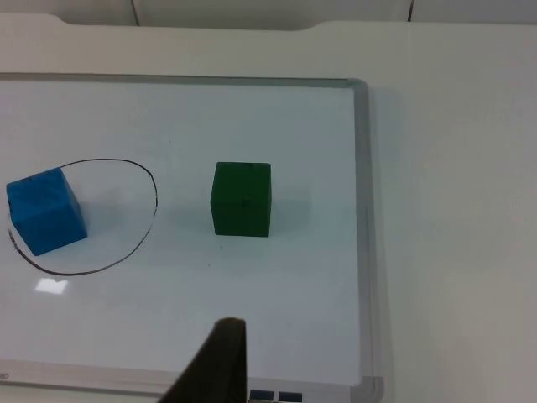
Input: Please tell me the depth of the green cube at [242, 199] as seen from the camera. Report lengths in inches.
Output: 16.7 in
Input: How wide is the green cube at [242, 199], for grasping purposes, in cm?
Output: 5.1 cm
